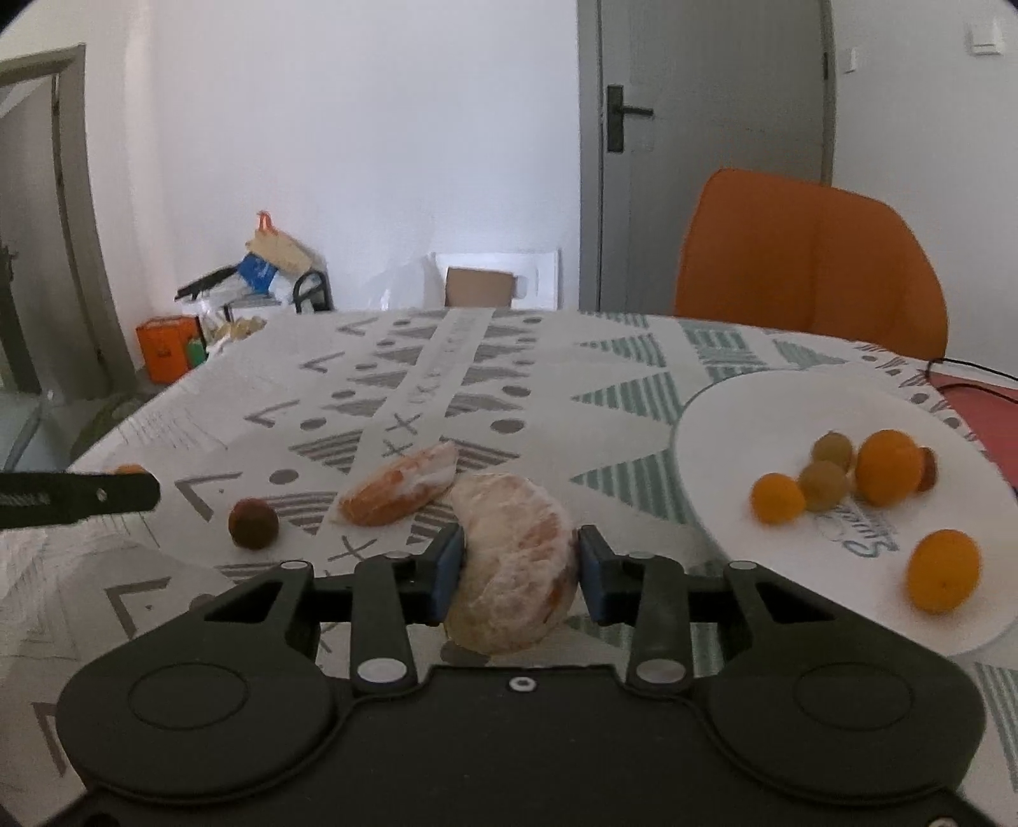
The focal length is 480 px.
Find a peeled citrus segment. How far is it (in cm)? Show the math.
Pixel: (402, 490)
Opposite edges: (385, 463), (415, 511)
Apparent span = √((415 - 385)² + (511 - 463)²) = 57 px
Real span ≈ 2.9 cm
Depth = focal length · real span / apparent span = 480 · 2.9 / 57 = 24.4 cm
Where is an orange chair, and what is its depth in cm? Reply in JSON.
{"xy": [808, 260], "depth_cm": 61.7}
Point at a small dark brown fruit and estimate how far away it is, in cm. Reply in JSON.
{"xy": [252, 523], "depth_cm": 20.0}
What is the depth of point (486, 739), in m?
0.04
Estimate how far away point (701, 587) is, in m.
0.09
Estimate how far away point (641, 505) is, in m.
0.23
